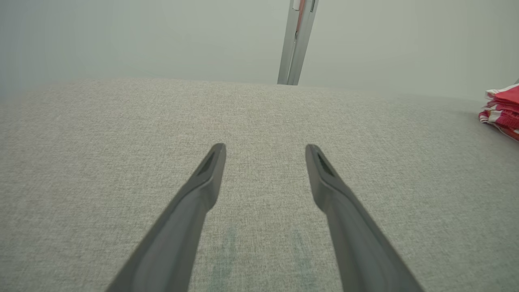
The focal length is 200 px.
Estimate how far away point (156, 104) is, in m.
0.265
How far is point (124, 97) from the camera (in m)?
0.276
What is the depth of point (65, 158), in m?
0.179
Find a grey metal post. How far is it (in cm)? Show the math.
Location: (296, 40)
Opposite edges: (284, 39), (308, 43)
Span in the image = √((308 - 284)² + (43 - 39)²) = 24 px
Real span ≈ 7.6 cm
Distance = focal length · real span / span in the image = 200 · 7.6 / 24 = 63.3 cm
